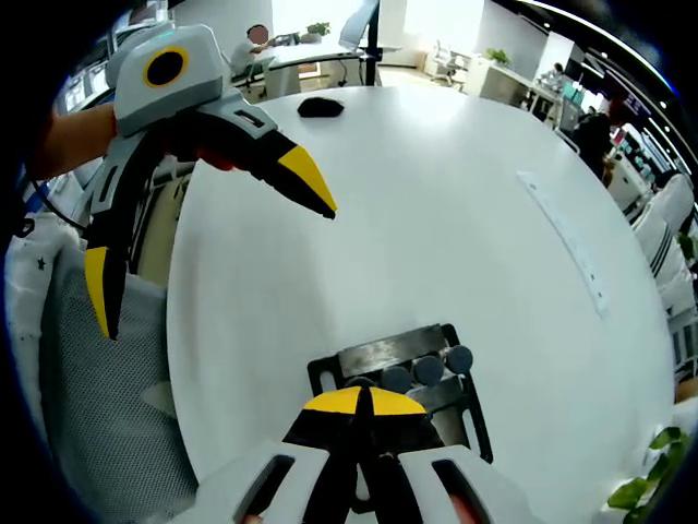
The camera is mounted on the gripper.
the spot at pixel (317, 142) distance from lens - 33.2 cm
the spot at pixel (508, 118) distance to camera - 49.0 cm
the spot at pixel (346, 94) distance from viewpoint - 45.0 cm
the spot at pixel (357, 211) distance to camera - 26.4 cm
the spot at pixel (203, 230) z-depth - 24.8 cm
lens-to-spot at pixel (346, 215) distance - 26.1 cm
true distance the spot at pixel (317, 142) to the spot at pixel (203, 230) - 22.8 cm
